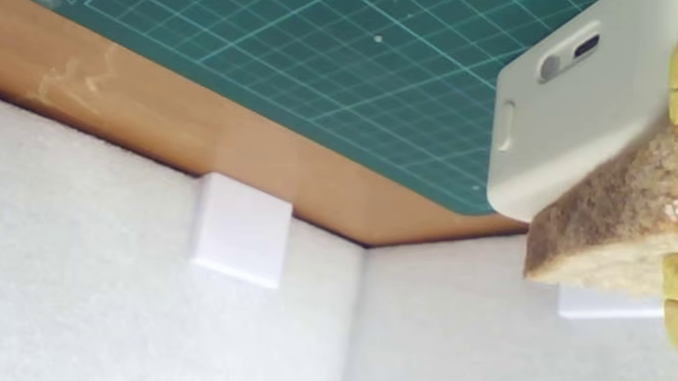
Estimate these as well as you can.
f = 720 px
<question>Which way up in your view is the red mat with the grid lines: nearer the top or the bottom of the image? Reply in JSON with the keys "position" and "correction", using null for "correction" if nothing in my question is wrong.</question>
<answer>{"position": "top", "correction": "The mat with the grid lines is green, not red."}</answer>
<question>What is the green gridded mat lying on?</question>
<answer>The green mat is lying on a brown, wood-coloured surface.</answer>
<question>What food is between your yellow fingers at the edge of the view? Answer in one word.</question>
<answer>Bread</answer>
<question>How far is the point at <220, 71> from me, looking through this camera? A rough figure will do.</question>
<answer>About 364 mm.</answer>
